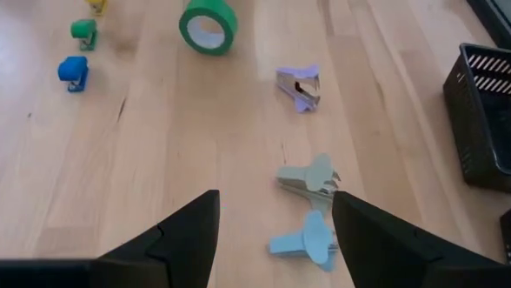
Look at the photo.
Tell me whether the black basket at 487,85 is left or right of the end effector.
Right, as far as I can tell.
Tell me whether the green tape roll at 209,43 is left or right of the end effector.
Left, as far as I can tell.
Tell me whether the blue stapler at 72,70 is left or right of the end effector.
Left, as far as I can tell.
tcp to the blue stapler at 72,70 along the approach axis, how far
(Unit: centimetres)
I'd say 20.0 centimetres.
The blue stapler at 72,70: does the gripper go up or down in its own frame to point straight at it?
Go up.
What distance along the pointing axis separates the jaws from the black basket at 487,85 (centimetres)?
About 23.9 centimetres.
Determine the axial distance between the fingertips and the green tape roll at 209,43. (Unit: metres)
Around 0.254 metres forward.
